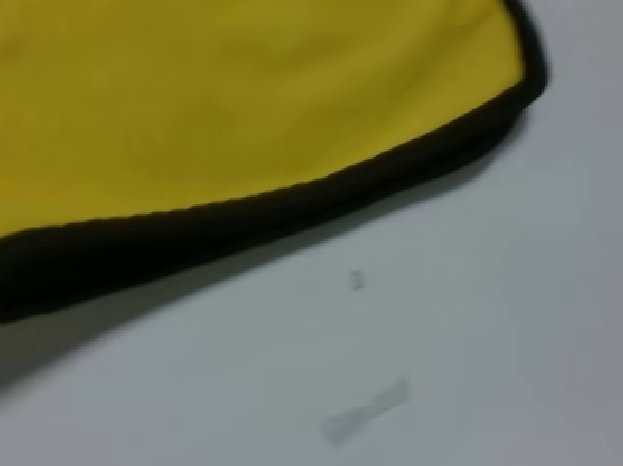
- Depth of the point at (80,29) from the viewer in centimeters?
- 35.4 cm
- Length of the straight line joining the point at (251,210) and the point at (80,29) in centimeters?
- 9.4 cm
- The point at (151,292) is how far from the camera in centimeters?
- 35.3 cm
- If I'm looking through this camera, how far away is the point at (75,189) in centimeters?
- 33.3 cm
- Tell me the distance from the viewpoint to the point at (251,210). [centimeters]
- 35.1 cm
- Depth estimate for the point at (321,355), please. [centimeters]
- 37.7 cm
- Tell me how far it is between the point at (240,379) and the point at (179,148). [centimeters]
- 9.0 cm
